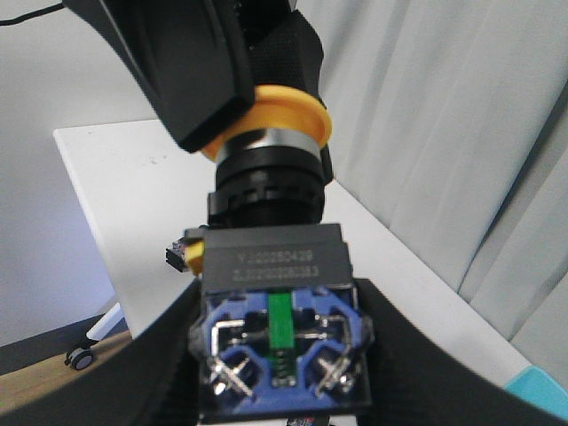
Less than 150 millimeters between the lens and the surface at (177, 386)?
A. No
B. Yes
B

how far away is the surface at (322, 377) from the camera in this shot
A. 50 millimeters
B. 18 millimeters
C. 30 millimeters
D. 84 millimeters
D

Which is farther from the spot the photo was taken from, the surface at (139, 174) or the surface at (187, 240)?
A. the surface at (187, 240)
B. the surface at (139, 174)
B

